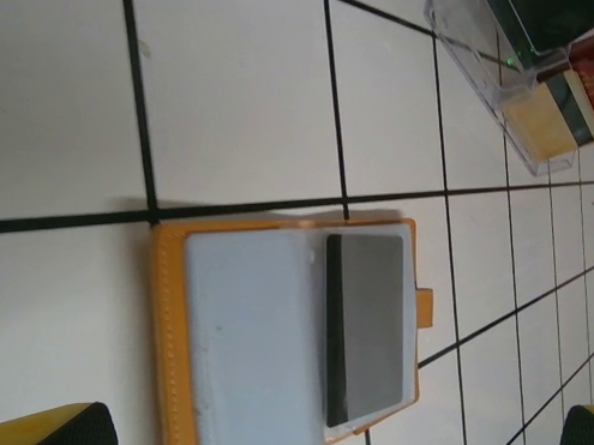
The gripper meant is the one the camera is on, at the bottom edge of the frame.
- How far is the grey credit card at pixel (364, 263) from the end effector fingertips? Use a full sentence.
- The distance from the fingertips to the grey credit card is 0.133m.
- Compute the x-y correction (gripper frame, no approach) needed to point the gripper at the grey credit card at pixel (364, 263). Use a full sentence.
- To line the gripper up with the grey credit card at pixel (364, 263) in its own frame, it should move 0.013m to the right and 0.031m down.
